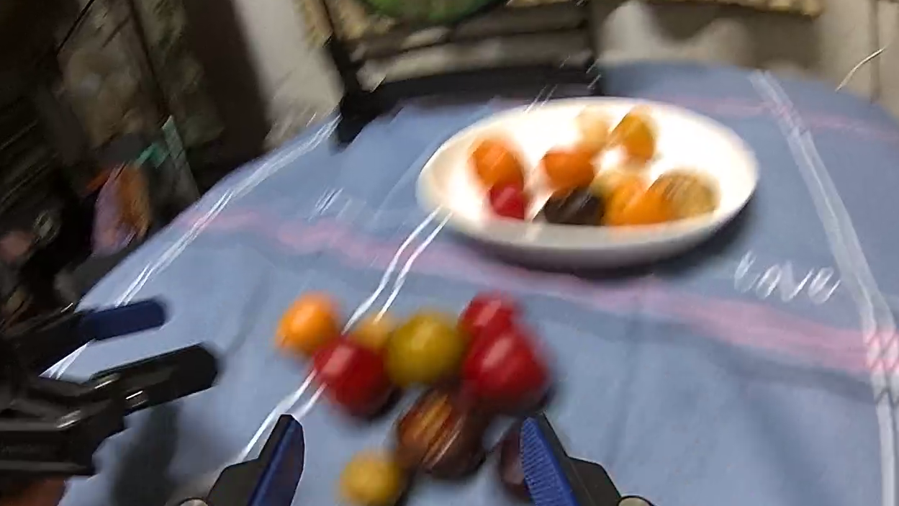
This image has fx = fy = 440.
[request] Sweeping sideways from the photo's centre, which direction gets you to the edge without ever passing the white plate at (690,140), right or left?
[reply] left
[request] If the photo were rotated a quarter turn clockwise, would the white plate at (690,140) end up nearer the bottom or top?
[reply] bottom
